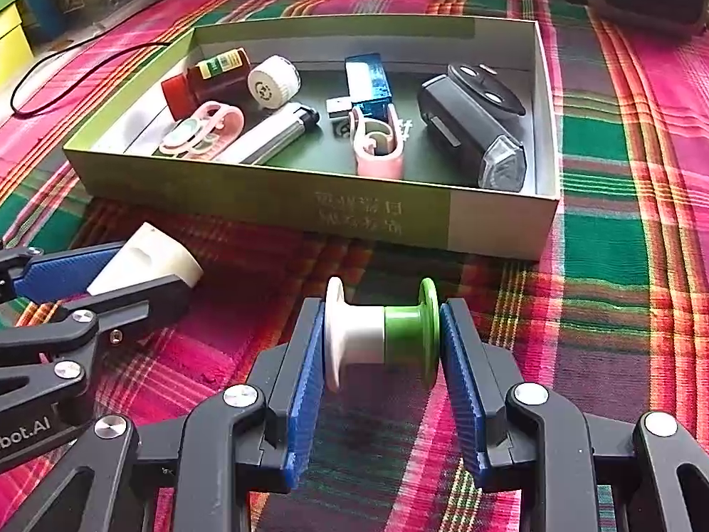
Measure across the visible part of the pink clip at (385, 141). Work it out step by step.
Physical span ~ 2.3 cm
Edge pixels: (352, 144), (404, 140)
Apparent span = sqrt((404 - 352)**2 + (144 - 140)**2) = 52 px
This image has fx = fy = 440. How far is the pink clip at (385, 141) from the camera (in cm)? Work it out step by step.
Distance from the camera = focal length * physical span / apparent span = 440 * 2.3 / 52 = 19.5 cm
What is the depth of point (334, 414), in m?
0.13
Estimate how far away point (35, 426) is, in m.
0.07
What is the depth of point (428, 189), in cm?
14.8
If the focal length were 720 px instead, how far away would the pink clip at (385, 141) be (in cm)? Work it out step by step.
Distance from the camera = focal length * physical span / apparent span = 720 * 2.3 / 52 = 31.8 cm
